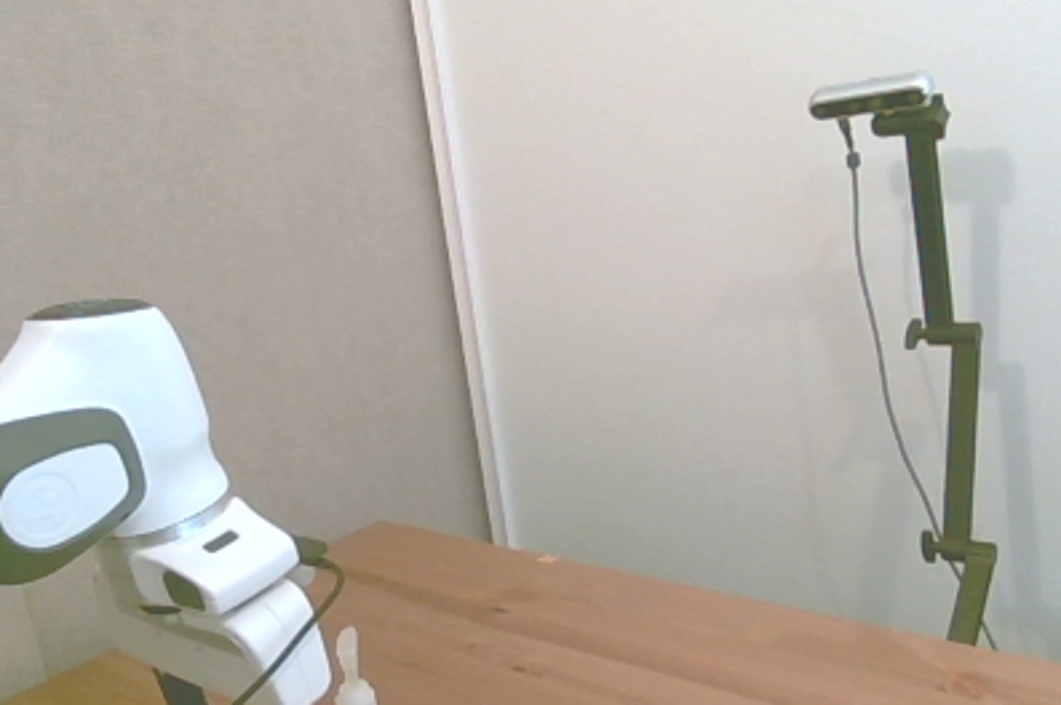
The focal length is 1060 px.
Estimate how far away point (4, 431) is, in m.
0.535
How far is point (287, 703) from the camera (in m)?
0.621
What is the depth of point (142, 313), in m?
0.606
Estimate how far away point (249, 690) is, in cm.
64.3
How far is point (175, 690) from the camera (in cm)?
72.7
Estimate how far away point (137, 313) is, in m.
0.602
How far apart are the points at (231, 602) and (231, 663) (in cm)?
6.4
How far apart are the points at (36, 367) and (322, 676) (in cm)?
24.0
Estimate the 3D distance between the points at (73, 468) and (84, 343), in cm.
7.3
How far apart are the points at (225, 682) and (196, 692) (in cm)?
9.1
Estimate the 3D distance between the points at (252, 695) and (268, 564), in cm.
8.7
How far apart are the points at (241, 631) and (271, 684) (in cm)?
3.8
